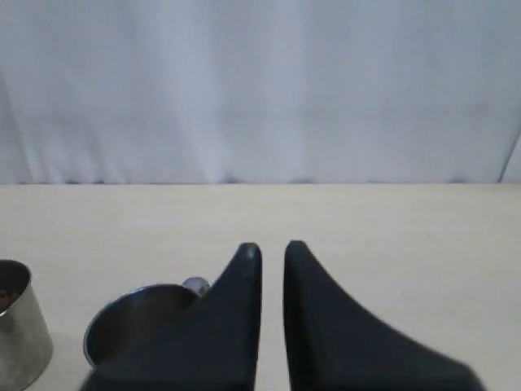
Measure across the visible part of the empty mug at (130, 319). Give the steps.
Real size ≈ 10.8 cm
Edge pixels: (84, 347), (202, 278)
Apparent size = √((202 - 84)² + (347 - 278)²) = 137 px
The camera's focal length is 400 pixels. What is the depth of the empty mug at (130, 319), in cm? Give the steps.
Distance from the camera = focal length · real size / apparent size = 400 · 10.8 / 137 = 31.5 cm
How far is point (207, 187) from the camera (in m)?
0.656
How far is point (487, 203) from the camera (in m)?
0.594
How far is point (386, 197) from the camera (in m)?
0.615
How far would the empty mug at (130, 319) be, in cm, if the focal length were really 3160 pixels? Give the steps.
Distance from the camera = focal length · real size / apparent size = 3160 · 10.8 / 137 = 249.1 cm
